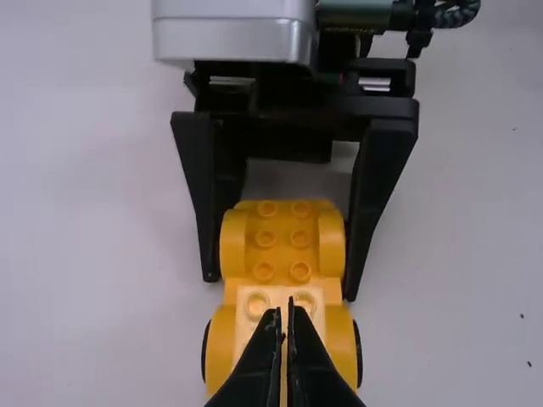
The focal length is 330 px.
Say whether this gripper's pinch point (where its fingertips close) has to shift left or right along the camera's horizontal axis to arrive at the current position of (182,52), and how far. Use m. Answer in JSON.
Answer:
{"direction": "left", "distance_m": 0.026}

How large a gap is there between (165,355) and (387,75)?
0.157m

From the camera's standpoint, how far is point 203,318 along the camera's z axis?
0.158 m

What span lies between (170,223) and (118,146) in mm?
76

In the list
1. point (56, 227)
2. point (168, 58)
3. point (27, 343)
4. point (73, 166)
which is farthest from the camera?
point (73, 166)

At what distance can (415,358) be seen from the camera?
0.145 metres

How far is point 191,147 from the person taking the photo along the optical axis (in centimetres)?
14.4

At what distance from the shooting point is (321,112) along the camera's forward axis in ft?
0.429

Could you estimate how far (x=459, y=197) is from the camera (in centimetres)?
18.9

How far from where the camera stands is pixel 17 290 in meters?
0.169

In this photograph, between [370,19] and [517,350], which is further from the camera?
[517,350]

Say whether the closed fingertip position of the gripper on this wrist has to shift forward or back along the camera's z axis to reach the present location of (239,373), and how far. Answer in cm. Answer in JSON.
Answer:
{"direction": "back", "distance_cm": 3.5}

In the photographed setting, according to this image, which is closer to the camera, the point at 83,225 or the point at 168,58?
the point at 168,58

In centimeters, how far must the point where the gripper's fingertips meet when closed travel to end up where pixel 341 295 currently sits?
5.3

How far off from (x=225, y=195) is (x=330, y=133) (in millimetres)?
58

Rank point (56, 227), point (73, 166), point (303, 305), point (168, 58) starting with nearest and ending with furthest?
1. point (168, 58)
2. point (303, 305)
3. point (56, 227)
4. point (73, 166)

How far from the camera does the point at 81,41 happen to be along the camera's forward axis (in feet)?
0.954

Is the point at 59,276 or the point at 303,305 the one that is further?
the point at 59,276

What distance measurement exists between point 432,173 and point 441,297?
7.7cm

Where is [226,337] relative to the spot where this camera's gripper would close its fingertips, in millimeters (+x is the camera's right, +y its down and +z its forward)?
(-20, 15, 30)

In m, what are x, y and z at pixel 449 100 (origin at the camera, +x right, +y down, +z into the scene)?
(0.121, -0.075, 0.233)

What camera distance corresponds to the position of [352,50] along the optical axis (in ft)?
0.460

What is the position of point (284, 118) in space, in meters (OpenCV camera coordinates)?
(0.002, -0.036, 0.134)

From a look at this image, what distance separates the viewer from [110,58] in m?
0.275

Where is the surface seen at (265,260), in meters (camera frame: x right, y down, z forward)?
(-0.006, 0.024, 0.146)

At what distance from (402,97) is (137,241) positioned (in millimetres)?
150

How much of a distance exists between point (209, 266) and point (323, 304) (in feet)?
0.192
